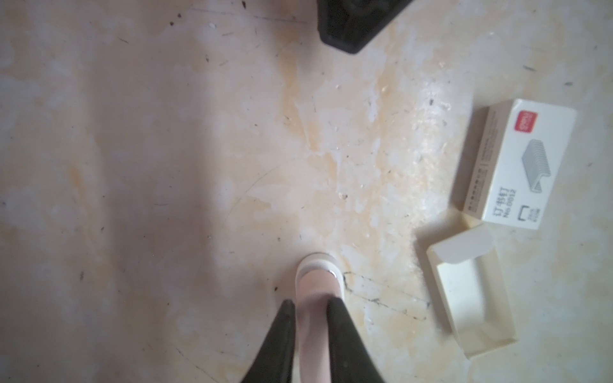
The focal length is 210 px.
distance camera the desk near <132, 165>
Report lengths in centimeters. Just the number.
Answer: 12.2
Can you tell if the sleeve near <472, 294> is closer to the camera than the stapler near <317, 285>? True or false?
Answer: false
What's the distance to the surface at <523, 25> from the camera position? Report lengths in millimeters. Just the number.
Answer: 106
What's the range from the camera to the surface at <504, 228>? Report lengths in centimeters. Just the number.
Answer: 12.3
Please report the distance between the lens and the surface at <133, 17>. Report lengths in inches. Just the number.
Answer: 4.3
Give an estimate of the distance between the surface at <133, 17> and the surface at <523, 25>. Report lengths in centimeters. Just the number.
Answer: 19.4
